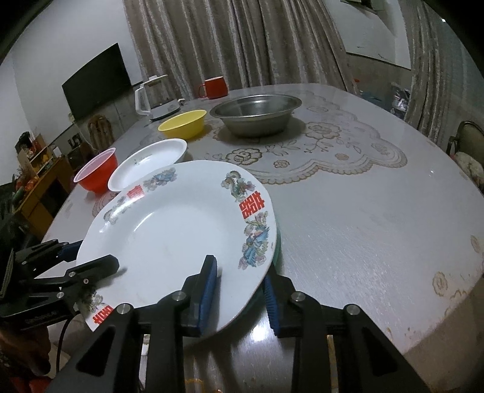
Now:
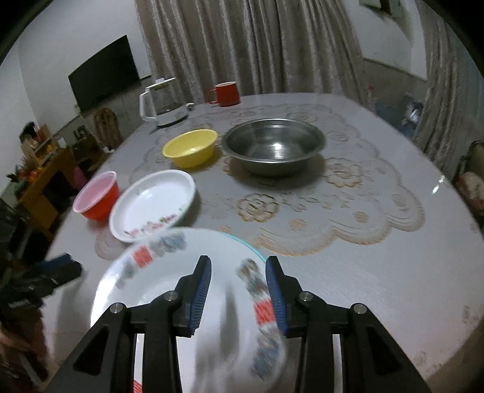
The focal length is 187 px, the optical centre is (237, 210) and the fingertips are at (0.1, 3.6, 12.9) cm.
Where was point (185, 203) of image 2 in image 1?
[178, 156]
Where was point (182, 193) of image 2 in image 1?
[176, 153]
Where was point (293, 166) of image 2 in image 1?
[275, 124]
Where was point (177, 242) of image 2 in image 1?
[168, 176]
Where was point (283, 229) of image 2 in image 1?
[268, 167]
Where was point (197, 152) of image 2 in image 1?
[189, 125]
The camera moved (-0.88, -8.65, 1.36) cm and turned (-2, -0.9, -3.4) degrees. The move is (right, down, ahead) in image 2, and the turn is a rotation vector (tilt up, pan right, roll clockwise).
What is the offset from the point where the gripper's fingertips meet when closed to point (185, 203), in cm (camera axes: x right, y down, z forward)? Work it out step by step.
Same point in image 1: (178, 156)
Lens distortion: small
Corrected for the turn = (178, 156) rotated by (2, 0.9, 3.4) degrees = (184, 146)
Disparity in y = 146 − 203 = -57 px
Pixels from centre = 146 − 210 = -64 px
Depth = (focal length × move down − pixels from centre × move ahead) / disparity = (187 × (-8.65) − (-64) × 1.36) / (-57) = (-1617.55 − (-87.04)) / (-57) = -1530.51 / (-57) = 26.9 cm
Right of the camera ≈ -7.6 cm
Down from the camera ≈ -1.1 cm
Offset = (right, down, depth) − fingertips = (-7.6, -1.1, 26.9) − (0.1, 3.6, 12.9) = (-7.7, -4.7, 14.0) cm
Between the fingers? no
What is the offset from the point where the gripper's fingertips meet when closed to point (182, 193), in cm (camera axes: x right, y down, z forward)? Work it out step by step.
Same point in image 1: (176, 153)
Lens distortion: too large to triangulate
Depth ≈ 28.9 cm
Right of the camera ≈ -8.8 cm
Down from the camera ≈ -2.8 cm
Offset = (right, down, depth) − fingertips = (-8.8, -2.8, 28.9) − (0.1, 3.6, 12.9) = (-8.9, -6.4, 16.0) cm
Between the fingers? no
